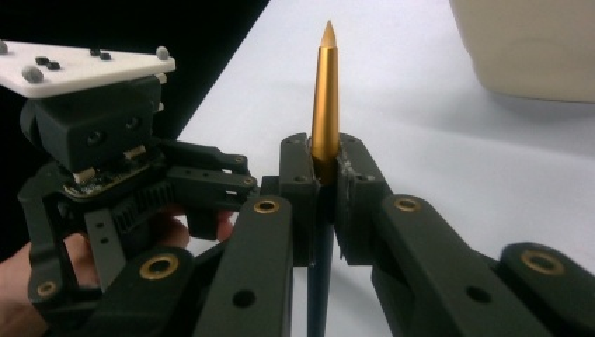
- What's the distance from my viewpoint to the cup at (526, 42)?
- about 14.4 centimetres
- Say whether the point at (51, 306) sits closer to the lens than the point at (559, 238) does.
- yes
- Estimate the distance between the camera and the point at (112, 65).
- about 14.2 centimetres
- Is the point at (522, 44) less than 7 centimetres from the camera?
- no
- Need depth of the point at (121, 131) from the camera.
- about 15.1 centimetres
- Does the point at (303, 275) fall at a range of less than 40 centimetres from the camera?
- yes
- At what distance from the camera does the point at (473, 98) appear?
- about 20.5 centimetres
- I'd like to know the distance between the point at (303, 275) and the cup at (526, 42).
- about 19.0 centimetres
